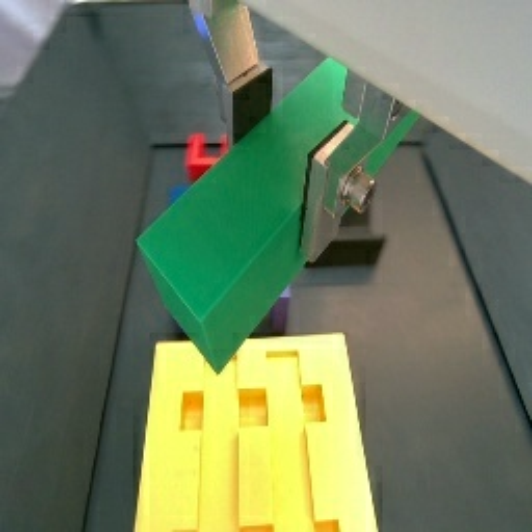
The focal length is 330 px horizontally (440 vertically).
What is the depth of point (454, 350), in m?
0.449
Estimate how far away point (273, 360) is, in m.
0.393
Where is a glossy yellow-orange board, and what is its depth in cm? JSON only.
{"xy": [271, 441], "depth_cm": 35.0}
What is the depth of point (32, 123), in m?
0.441
